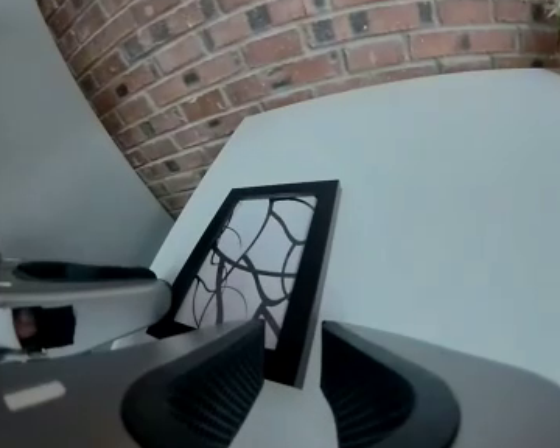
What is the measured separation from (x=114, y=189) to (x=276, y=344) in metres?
0.54

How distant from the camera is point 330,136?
0.901ft

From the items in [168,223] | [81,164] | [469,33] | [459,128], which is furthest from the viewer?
[168,223]

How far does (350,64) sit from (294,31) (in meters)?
0.12

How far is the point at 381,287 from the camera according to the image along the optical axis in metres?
0.13

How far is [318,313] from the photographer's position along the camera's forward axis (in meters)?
0.13

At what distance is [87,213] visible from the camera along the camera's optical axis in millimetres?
406

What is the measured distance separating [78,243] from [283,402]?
480 mm

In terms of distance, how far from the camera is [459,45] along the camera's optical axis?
0.29 meters

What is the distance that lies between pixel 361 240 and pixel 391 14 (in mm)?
402

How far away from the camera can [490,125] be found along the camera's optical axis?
0.615 ft

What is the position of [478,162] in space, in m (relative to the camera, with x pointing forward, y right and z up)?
(0.162, 0.173, 0.052)

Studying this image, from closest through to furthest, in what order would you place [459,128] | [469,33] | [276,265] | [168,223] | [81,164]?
[276,265] → [459,128] → [469,33] → [81,164] → [168,223]

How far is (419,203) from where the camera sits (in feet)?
0.52

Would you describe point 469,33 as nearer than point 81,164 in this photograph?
Yes

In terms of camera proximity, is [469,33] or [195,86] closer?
[469,33]

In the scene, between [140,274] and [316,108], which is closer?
[140,274]

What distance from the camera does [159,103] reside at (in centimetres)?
46.6

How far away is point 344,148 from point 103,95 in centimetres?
59.9

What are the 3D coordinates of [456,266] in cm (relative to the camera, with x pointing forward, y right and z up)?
(11.8, 10.4, -2.7)

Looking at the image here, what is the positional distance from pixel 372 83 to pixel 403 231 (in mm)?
363

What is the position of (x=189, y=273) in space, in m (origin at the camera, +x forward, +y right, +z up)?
(0.176, -0.071, -0.038)

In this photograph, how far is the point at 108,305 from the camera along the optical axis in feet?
0.33
